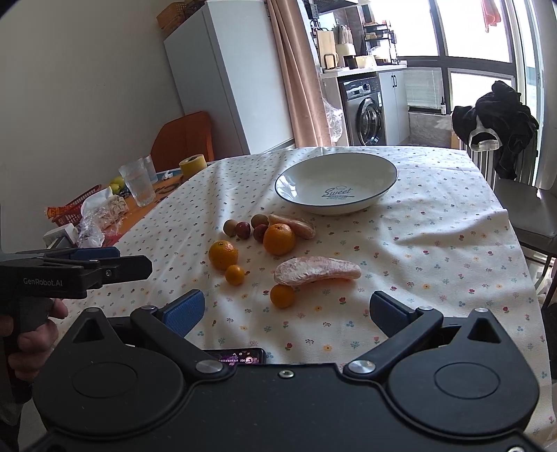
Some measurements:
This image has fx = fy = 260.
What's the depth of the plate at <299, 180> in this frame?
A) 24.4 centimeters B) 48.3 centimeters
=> B
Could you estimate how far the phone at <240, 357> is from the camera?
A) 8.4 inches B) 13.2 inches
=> A
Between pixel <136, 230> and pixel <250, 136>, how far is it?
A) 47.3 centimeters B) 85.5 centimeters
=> B
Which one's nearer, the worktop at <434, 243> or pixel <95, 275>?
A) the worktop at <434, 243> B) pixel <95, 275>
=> B
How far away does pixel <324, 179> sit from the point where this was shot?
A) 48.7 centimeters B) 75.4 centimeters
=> A
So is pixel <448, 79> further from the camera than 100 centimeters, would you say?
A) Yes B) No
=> A
